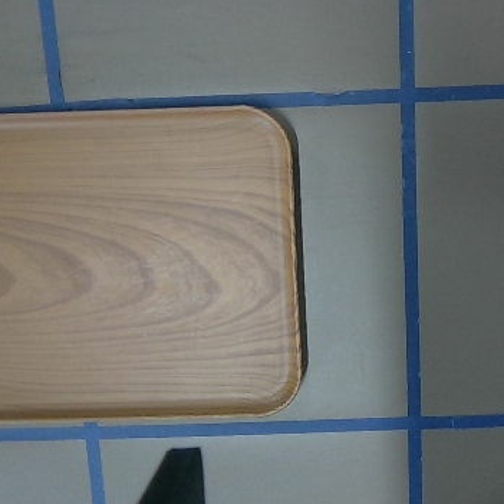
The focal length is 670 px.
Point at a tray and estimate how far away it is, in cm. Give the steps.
Location: (92, 264)
Edges: (88, 112), (95, 416)
Size in the image = √((95 - 88)² + (416 - 112)²) = 304 px
Actual size ≈ 22.5 cm
Distance = focal length · actual size / size in the image = 670 · 22.5 / 304 = 49.6 cm
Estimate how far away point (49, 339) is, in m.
0.49
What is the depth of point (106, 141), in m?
0.47
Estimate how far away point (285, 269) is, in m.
0.48
